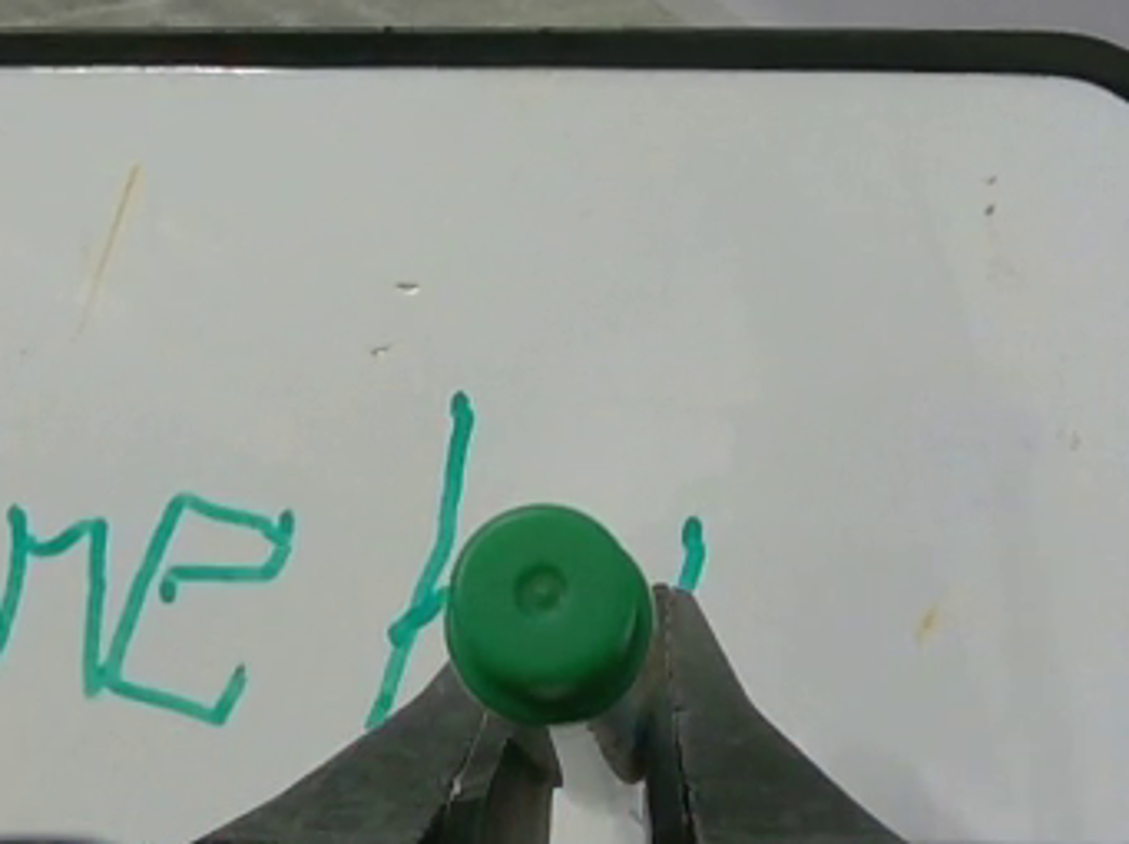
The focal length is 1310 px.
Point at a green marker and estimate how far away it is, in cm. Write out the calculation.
Location: (547, 613)
Opposite edges: (549, 504), (549, 726)
Size in pixels = 726 − 504 = 222 px
True size ≈ 1.6 cm
Distance from the camera = focal length × true size / size in pixels = 1310 × 1.6 / 222 = 9.4 cm
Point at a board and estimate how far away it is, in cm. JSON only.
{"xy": [888, 306], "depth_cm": 18.3}
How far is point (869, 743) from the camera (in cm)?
18.1
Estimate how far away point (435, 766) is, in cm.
9.5
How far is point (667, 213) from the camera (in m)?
0.188
